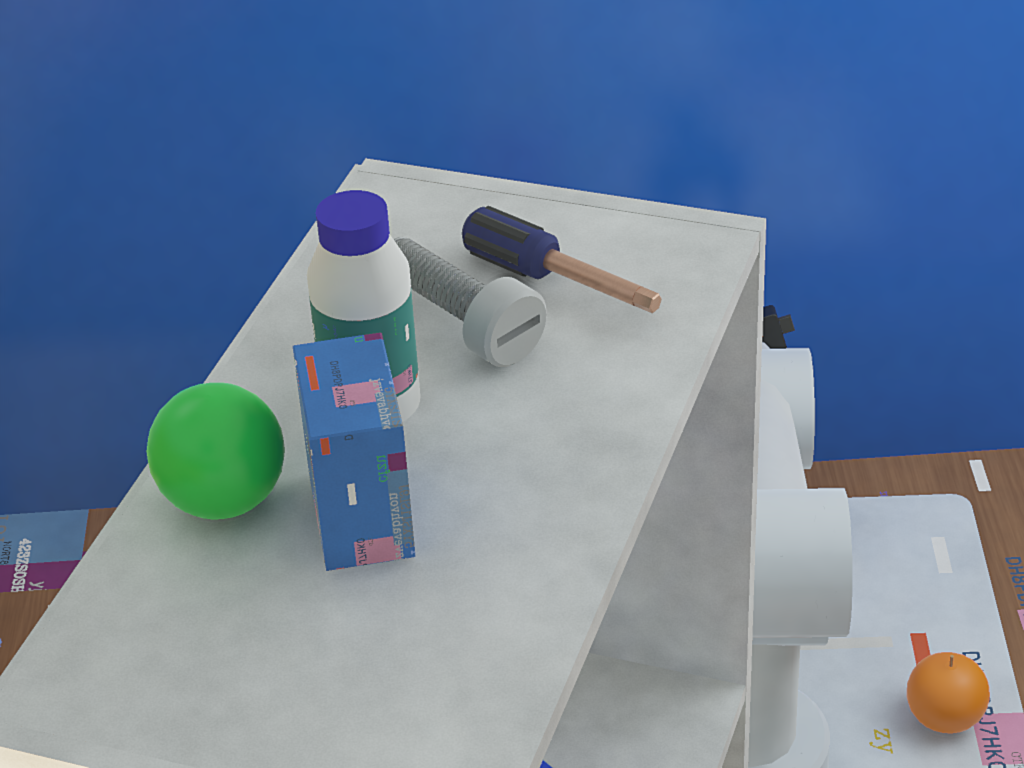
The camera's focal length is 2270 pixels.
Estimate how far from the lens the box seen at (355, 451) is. 88.5 centimetres
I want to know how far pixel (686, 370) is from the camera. 101.5 centimetres
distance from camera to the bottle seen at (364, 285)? 94.5 centimetres
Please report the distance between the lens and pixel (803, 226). 195.6 centimetres
